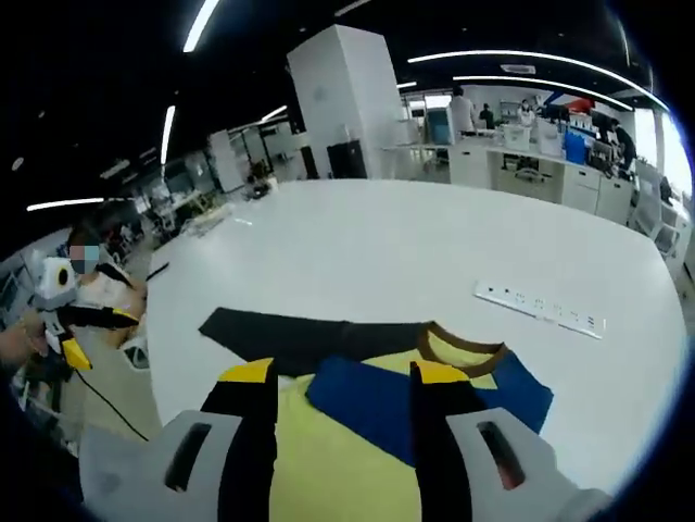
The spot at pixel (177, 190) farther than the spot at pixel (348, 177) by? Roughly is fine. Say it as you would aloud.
One hundred ninety-five centimetres.

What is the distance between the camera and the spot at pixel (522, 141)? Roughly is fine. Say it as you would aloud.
One hundred thirty-three centimetres.

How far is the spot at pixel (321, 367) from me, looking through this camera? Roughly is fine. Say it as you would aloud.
Thirty-one centimetres.

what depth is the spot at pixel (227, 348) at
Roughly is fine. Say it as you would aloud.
Thirty-eight centimetres.

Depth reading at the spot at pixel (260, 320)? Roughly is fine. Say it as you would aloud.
Forty-three centimetres.

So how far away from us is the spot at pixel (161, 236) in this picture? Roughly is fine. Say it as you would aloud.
Four hundred twenty-eight centimetres.

